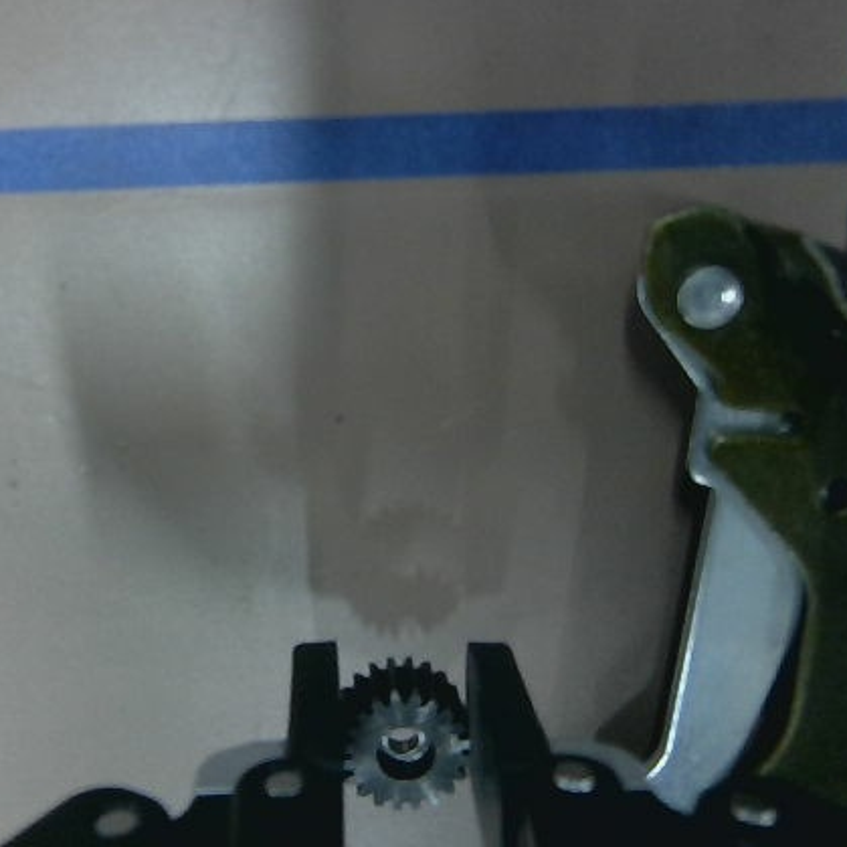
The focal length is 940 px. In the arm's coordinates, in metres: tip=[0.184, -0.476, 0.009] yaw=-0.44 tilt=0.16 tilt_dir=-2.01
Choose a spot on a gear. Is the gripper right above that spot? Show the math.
Gear: pixel (407, 755)
Where the gripper would land: (401, 701)
Gap right in the image ~ 0.000 m
Gap up in the image ~ -0.005 m
Image right, in the arm's axes = (cos(yaw), sin(yaw)) = (cos(-0.44), sin(-0.44)) = (0.905, -0.426)
Image up, in the arm's axes = (-sin(yaw), cos(yaw)) = (0.426, 0.905)
Move = gap right * image right + gap up * image up = 0.000 * (0.905, -0.426) + (-0.005) * (0.426, 0.905) = (-0.002, -0.005) m
New position = tip + move = (0.184, -0.476) + (-0.002, -0.005) = (0.182, -0.481) m
Distance to move = sqrt((-0.002)**2 + (-0.005)**2) = 0.005 m
Lined up (within 0.02 m)? 0.005 < 0.02, so yes
